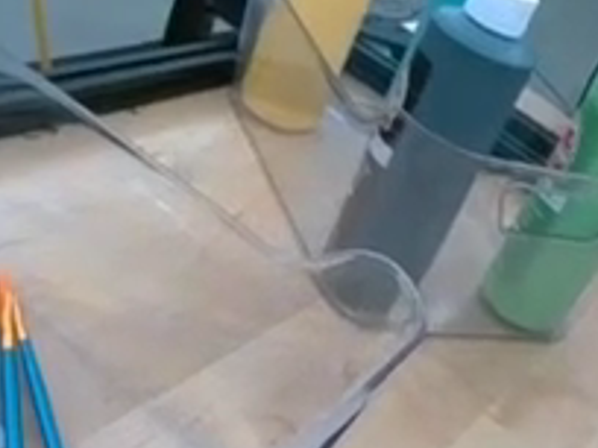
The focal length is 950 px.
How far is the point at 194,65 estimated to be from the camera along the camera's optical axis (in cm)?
56.8

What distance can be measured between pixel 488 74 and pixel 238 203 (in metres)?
0.16

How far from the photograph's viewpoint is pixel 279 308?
1.429 feet

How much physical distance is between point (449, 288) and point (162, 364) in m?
0.14

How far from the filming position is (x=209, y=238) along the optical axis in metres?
0.46

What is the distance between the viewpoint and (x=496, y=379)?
0.45m

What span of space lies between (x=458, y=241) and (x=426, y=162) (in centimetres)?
4.4

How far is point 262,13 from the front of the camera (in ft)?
1.79

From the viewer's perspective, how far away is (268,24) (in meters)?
0.55

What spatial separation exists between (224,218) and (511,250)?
0.14 metres

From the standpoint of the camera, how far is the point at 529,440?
0.41 metres

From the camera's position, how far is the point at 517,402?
0.43m

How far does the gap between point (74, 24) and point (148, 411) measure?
89.95 inches

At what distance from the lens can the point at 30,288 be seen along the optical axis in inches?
15.42

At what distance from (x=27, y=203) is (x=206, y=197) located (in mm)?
86

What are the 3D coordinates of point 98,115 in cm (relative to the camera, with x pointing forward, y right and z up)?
(51.7, -10.0, 5.4)

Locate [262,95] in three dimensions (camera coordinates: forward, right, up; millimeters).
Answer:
(550, -18, 70)

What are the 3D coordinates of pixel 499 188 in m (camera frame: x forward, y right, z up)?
(0.400, 0.085, 0.015)
